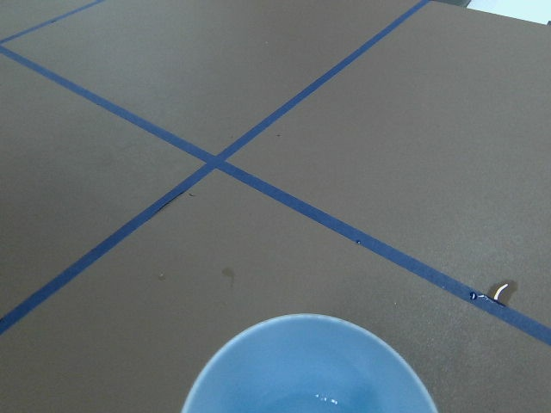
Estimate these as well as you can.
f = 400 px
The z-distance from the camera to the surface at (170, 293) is 10 inches.
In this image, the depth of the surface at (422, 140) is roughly 13 inches.
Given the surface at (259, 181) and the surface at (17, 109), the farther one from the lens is the surface at (17, 109).
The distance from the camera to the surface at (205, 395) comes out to 5 inches.
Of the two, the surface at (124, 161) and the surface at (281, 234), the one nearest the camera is the surface at (281, 234).
